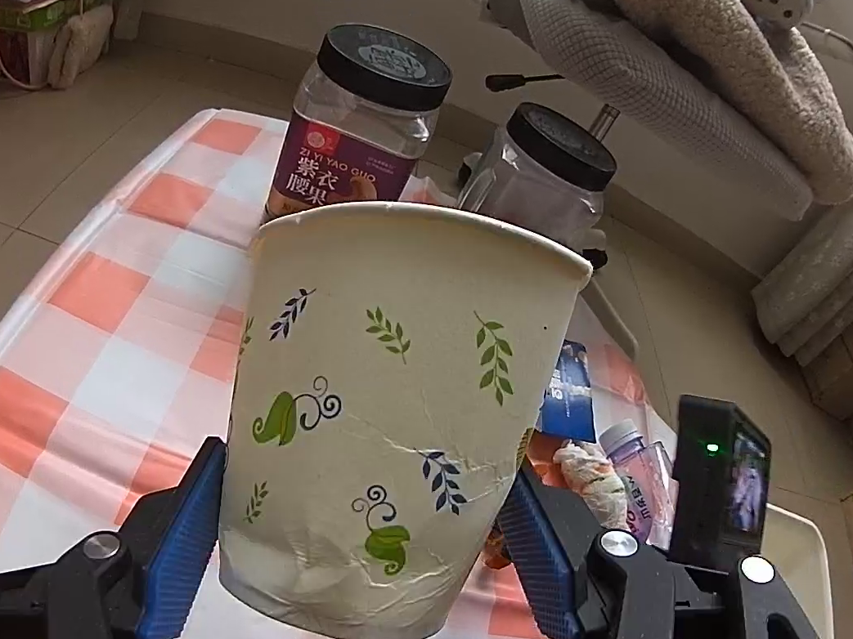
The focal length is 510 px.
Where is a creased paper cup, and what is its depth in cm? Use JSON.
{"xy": [404, 335], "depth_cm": 8.6}
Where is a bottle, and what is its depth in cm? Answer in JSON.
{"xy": [372, 91], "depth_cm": 29.4}
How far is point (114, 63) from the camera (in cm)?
100.8
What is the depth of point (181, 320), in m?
0.324
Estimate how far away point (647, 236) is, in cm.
129.5
